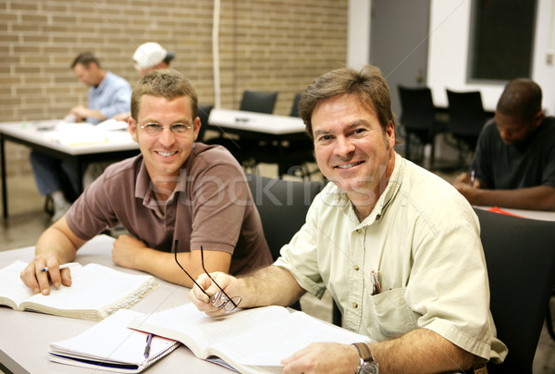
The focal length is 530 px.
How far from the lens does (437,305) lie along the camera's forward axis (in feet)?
3.63

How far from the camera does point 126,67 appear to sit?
20.7ft

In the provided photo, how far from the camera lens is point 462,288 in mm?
1096

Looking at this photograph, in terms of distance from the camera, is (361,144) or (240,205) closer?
(361,144)

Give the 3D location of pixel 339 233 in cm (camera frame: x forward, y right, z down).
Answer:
(142, 17, 13)

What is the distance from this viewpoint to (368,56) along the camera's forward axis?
315 inches

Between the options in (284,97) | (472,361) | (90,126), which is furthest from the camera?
(284,97)

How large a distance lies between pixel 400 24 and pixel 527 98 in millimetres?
5405

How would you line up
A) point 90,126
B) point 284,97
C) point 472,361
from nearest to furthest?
point 472,361, point 90,126, point 284,97

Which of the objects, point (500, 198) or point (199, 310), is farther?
point (500, 198)

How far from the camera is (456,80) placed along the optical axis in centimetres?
689

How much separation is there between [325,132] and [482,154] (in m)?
1.77

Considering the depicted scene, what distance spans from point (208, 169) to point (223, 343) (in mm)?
742

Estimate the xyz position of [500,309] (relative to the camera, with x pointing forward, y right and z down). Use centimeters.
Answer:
(135, 57, 31)

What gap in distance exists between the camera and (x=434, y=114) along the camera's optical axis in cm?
582

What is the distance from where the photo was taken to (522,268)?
1327 millimetres

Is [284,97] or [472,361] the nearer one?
[472,361]

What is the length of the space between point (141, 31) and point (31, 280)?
17.8 feet

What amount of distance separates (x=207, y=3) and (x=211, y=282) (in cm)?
620

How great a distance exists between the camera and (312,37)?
8078mm

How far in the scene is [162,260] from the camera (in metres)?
1.61

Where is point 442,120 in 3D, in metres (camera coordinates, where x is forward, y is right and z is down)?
(6.26, 1.96, -0.79)

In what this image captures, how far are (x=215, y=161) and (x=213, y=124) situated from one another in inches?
126
